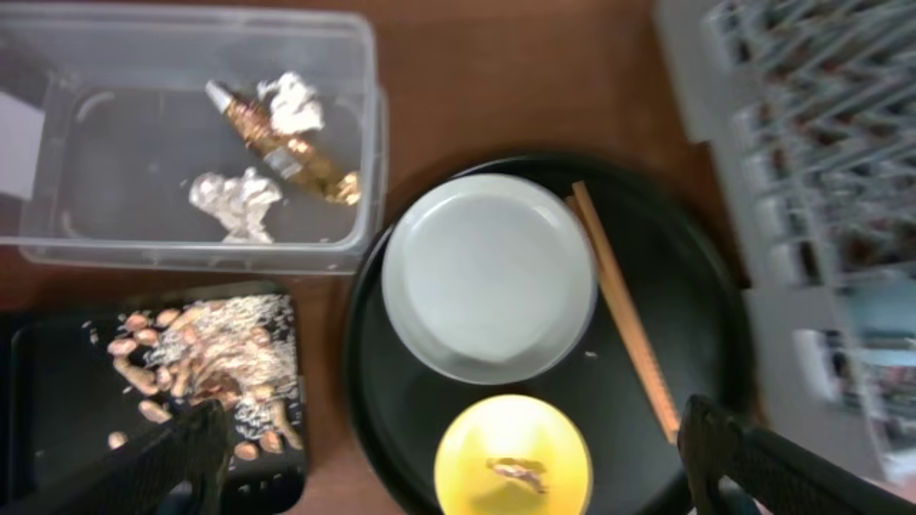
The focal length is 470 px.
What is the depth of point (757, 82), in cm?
37.0
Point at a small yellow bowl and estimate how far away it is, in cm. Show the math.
Pixel: (513, 464)
Edges: (437, 454), (588, 454)
Size in the image = 588 - 437 = 151 px
True size ≈ 12.4 cm
Depth = focal length × true size / size in the image = 470 × 12.4 / 151 = 38.6 cm
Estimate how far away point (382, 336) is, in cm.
41.6
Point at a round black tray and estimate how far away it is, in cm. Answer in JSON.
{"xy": [408, 401], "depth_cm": 41.2}
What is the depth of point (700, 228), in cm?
42.9
